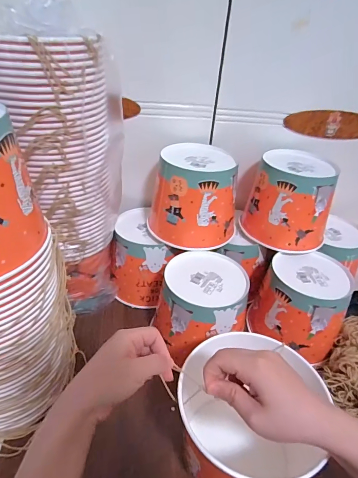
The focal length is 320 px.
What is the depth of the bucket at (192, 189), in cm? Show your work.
Edge pixels: (192, 143), (192, 249)
True size ≈ 18.9 cm
Size in the image = 249 − 143 = 106 px
Depth = focal length × true size ÷ size in the image = 320 × 18.9 ÷ 106 = 57.1 cm
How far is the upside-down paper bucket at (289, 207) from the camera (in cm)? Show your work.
Edge pixels: (307, 152), (274, 250)
True size ≈ 18.8 cm
Size in the image = √((307 − 274)² + (250 − 152)²) = 103 px
Depth = focal length × true size ÷ size in the image = 320 × 18.8 ÷ 103 = 58.4 cm
